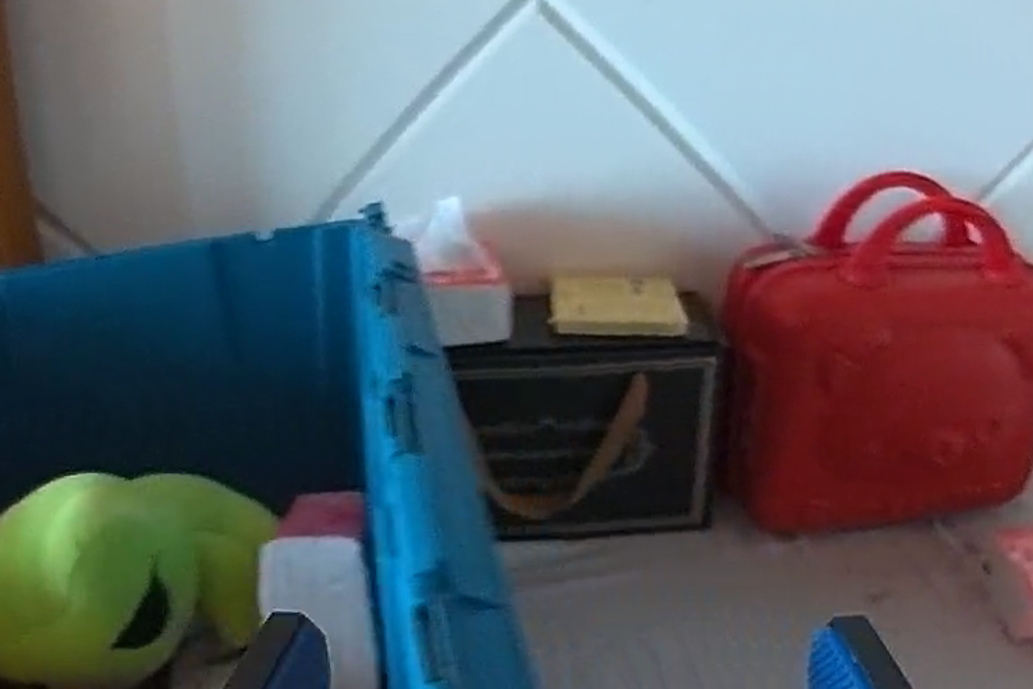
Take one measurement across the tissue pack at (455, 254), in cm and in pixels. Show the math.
Actual span ~ 11.0 cm
Endpoints: (439, 202), (484, 342)
Apparent span = sqrt((484 - 439)**2 + (342 - 202)**2) = 147 px
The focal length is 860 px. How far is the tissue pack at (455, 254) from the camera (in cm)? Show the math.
Distance = focal length * actual span / apparent span = 860 * 11.0 / 147 = 64.4 cm
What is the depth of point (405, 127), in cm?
66.2
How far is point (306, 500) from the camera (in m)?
0.462
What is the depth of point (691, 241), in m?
0.738
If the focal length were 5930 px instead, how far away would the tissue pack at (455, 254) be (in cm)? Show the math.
Distance = focal length * actual span / apparent span = 5930 * 11.0 / 147 = 443.7 cm
